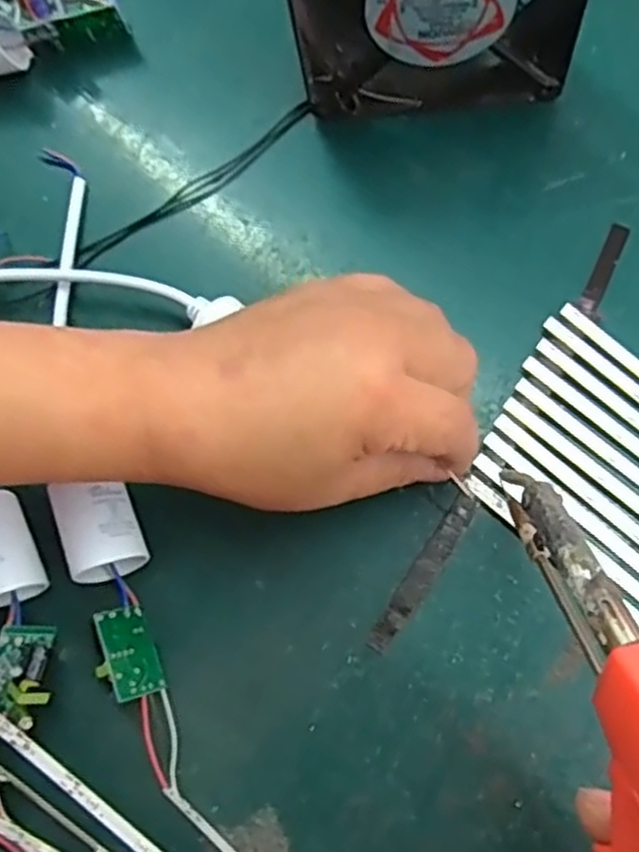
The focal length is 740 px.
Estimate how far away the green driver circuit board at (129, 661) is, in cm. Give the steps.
Endpoints: (111, 609), (139, 700)
Real size ≈ 3.8 cm
Size in pixels = √((139 - 111)² + (700 - 609)²) = 95 px
Depth = focal length · real size / size in pixels = 740 · 3.8 / 95 = 29.6 cm
